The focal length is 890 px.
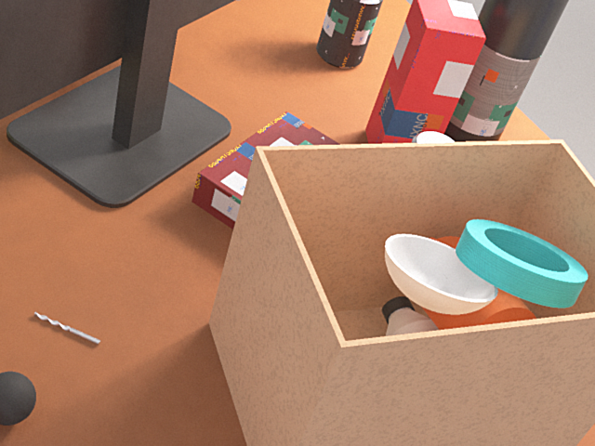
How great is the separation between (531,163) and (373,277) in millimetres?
185

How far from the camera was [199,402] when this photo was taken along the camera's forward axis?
786mm

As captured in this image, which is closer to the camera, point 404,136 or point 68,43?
point 68,43

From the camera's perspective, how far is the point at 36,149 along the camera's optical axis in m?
0.95

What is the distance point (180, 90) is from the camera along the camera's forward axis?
3.578 ft

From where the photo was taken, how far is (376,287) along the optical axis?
2.920ft

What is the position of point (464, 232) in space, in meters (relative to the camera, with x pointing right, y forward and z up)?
(0.140, 0.749, -0.008)

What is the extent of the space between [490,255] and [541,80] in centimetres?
202.1

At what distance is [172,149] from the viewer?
100.8 centimetres

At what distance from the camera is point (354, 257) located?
33.22 inches

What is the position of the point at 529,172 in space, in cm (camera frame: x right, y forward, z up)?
(21.6, 83.4, 4.7)

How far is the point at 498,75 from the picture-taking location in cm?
106.2

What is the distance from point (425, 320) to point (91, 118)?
0.45m

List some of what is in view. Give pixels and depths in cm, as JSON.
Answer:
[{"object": "monitor", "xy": [85, 112], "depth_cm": 101.7}]

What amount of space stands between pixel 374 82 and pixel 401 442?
0.64 meters

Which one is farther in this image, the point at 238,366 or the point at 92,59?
the point at 92,59

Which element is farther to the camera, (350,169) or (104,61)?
(104,61)

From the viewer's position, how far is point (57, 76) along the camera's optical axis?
0.85 meters
